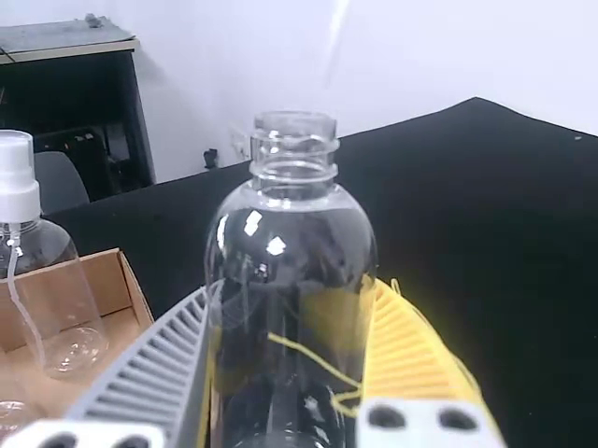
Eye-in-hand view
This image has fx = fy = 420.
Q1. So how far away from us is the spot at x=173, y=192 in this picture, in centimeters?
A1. Approx. 49.1 cm

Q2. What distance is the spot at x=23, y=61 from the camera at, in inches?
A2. Approx. 48.8 in

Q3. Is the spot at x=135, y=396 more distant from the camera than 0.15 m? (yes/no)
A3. No

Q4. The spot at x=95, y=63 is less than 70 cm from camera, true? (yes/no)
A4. No

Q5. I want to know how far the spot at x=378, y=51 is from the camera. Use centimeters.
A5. Approx. 84.9 cm

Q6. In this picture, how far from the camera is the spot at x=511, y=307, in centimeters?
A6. Approx. 32.5 cm

